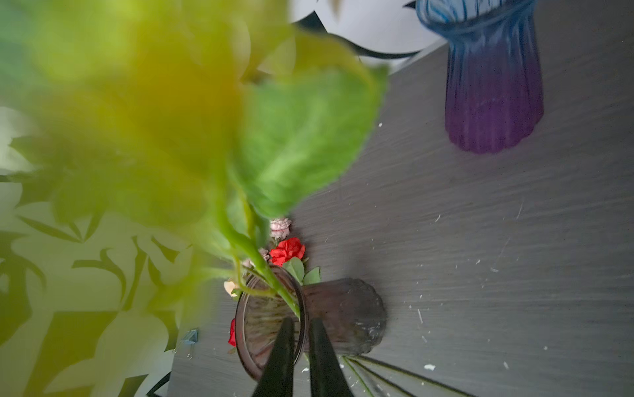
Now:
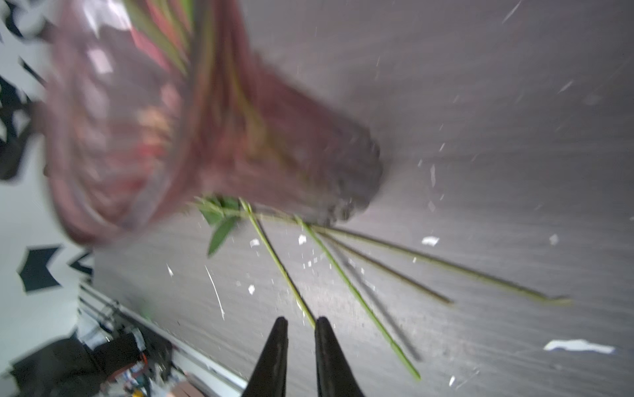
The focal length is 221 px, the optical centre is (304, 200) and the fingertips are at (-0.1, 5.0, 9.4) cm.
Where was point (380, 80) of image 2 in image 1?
[375, 251]
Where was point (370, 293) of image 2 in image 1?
out of view
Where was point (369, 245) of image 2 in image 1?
[389, 371]
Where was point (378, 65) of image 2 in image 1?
[373, 242]
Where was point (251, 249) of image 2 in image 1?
[302, 376]
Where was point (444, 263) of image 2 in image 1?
[442, 386]
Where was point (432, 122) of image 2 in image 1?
[411, 279]
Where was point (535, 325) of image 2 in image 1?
out of view
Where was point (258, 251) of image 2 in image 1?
[308, 377]
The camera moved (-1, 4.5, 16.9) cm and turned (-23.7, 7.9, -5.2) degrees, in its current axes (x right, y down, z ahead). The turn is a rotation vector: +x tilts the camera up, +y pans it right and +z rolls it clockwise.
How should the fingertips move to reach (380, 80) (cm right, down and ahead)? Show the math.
In image 1: (375, 251)
Lens distortion: small, but non-square pixels can throw off triangulation
Estimated depth ≈ 23.2 cm
Right of the camera ≈ 8.0 cm
Down from the camera ≈ -11.8 cm
Offset = (right, down, depth) − fingertips = (8.0, -11.8, 23.2) − (-0.1, 5.0, 9.4) = (8.1, -16.8, 13.8) cm
Between the fingers? no
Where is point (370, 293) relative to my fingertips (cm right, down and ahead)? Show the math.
In image 1: out of view, so can't triangulate
Estimated depth ≈ 23.0 cm
Right of the camera ≈ 6.9 cm
Down from the camera ≈ 9.0 cm
Offset = (right, down, depth) − fingertips = (6.9, 9.0, 23.0) − (-0.1, 5.0, 9.4) = (7.0, 4.0, 13.6) cm
Between the fingers? no
